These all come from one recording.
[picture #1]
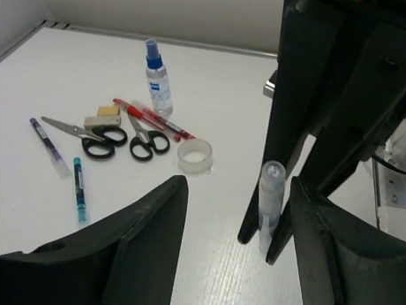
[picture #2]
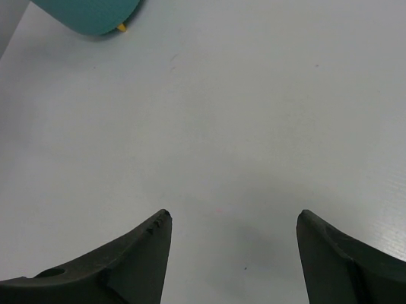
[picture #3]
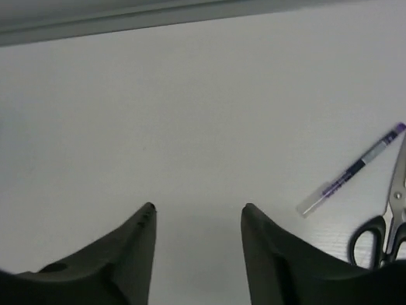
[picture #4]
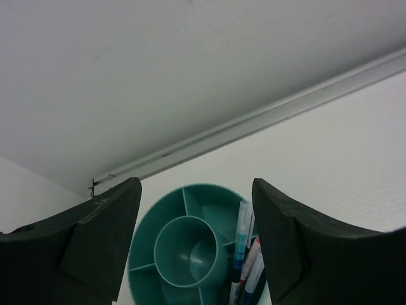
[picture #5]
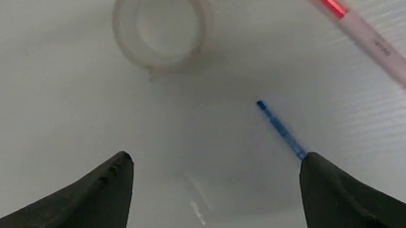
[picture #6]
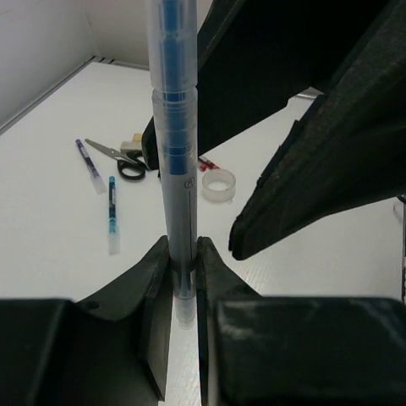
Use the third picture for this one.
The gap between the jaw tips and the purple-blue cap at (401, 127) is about 27.5 cm.
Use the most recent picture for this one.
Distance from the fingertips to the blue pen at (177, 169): 7.0 cm.
